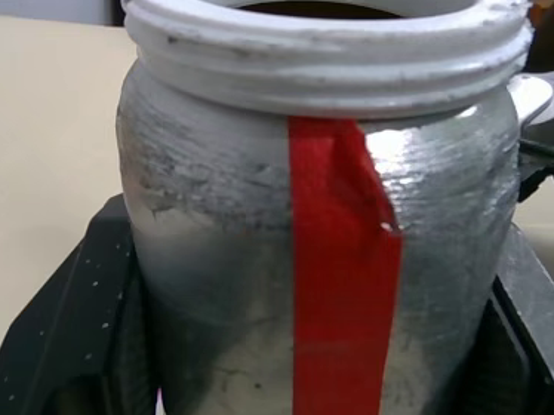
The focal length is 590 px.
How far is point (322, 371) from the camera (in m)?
0.060
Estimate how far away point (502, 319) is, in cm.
6.3
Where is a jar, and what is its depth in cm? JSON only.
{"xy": [248, 55], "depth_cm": 5.2}
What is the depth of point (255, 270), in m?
0.056
